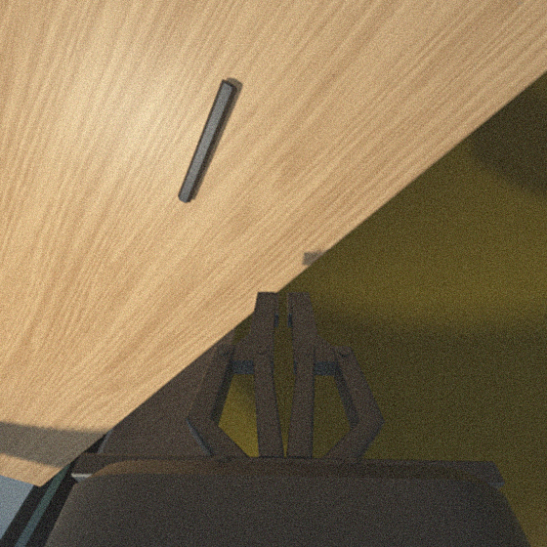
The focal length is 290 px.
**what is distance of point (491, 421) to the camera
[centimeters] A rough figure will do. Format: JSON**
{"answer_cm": 32}

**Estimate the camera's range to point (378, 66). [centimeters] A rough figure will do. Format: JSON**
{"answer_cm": 12}

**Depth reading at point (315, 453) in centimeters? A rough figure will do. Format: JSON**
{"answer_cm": 47}

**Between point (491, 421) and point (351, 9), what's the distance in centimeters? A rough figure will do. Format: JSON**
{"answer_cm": 40}

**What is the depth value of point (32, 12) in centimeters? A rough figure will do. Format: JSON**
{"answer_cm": 12}

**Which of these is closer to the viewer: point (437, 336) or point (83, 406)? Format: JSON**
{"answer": "point (83, 406)"}

